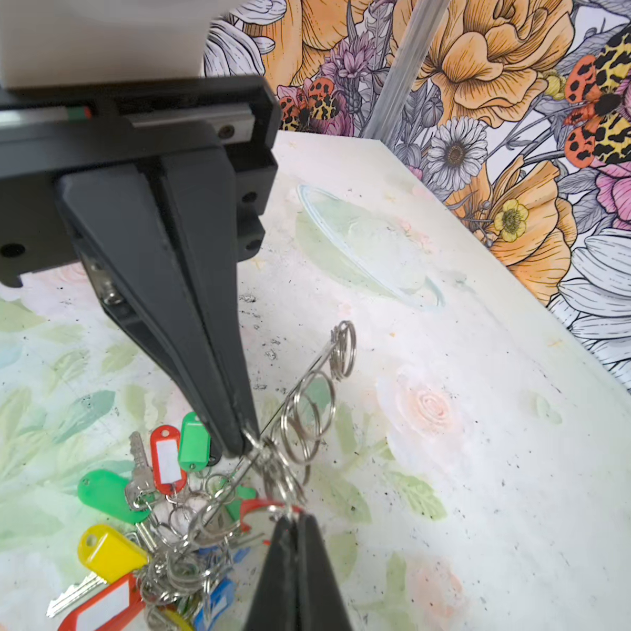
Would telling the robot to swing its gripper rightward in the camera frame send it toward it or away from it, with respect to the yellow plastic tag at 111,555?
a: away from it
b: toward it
a

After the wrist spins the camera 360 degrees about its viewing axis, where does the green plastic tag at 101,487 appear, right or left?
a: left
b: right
a

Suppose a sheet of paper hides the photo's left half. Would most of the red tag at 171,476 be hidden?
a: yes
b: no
a

